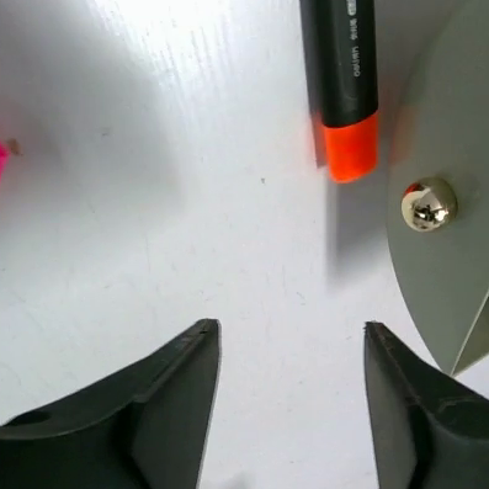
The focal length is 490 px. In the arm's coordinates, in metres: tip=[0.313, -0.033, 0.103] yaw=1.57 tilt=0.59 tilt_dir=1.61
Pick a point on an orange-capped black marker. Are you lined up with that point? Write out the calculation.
Orange-capped black marker: at (343, 12)
Going straight down, the gripper lands at: (171, 177)
Error right in the image ≈ 0.073 m
Error up in the image ≈ 0.054 m
Image right, in the arm's axes = (cos(yaw), sin(yaw)) = (cos(1.57), sin(1.57)) = (0.001, 1.000)
Image up, in the arm's axes = (-sin(yaw), cos(yaw)) = (-1.000, 0.001)
Move = error right * image right + error up * image up = 0.073 * (0.001, 1.000) + 0.054 * (-1.000, 0.001) = (-0.054, 0.073) m
Target = tip + move = (0.313, -0.033) + (-0.054, 0.073) = (0.259, 0.040) m
Distance to move = sqrt((-0.054)^2 + 0.073^2) = 0.091 m
Lined up (within 0.02 m)? 0.091 >= 0.02, so no
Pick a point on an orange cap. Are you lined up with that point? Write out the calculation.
Orange cap: at (350, 145)
Going straight down, the gripper lands at: (171, 177)
Error right in the image ≈ 0.078 m
Error up in the image ≈ -0.003 m
Image right, in the arm's axes = (cos(yaw), sin(yaw)) = (cos(1.57), sin(1.57)) = (0.001, 1.000)
Image up, in the arm's axes = (-sin(yaw), cos(yaw)) = (-1.000, 0.001)
Move = error right * image right + error up * image up = 0.078 * (0.001, 1.000) + (-0.003) * (-1.000, 0.001) = (0.003, 0.078) m
Target = tip + move = (0.313, -0.033) + (0.003, 0.078) = (0.316, 0.045) m
Distance to move = sqrt(0.003^2 + 0.078^2) = 0.078 m
Lined up (within 0.02 m)? 0.078 >= 0.02, so no
